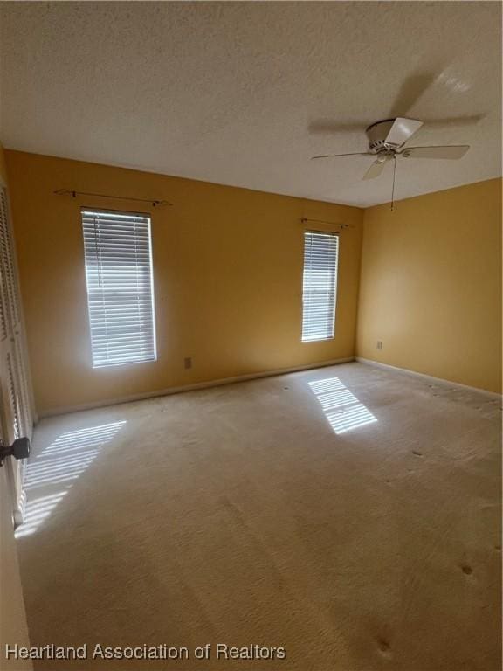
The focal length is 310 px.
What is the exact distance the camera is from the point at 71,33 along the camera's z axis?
141 centimetres

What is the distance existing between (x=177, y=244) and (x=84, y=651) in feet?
10.4

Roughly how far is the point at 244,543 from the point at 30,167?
3361 millimetres

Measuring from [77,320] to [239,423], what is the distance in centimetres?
188

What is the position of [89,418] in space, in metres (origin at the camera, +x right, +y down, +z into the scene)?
(-1.56, 0.81, 3.00)

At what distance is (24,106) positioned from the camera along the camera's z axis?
78.1 inches

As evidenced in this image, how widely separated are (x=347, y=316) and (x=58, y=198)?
4.08 m

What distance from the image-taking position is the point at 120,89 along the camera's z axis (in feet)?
5.94

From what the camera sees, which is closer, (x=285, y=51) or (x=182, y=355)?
(x=285, y=51)

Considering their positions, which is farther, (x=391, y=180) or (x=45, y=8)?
(x=391, y=180)

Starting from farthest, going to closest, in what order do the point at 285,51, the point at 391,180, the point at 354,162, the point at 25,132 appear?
the point at 391,180 → the point at 354,162 → the point at 25,132 → the point at 285,51

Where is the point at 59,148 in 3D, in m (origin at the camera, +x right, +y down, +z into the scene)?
(-1.61, -1.58, 2.62)

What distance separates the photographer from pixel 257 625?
4.01ft

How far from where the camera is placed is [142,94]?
1861mm

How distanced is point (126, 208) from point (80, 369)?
168cm

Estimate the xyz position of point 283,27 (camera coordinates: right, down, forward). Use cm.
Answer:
(14, -136, 137)

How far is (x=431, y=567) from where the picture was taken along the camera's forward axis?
4.81 ft

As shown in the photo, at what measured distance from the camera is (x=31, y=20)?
4.38 ft

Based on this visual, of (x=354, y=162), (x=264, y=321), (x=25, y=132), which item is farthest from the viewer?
(x=264, y=321)

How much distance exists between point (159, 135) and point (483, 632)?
3.35 m

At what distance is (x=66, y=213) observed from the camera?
9.51 ft

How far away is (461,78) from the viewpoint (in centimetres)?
171

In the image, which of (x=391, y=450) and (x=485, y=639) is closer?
(x=485, y=639)
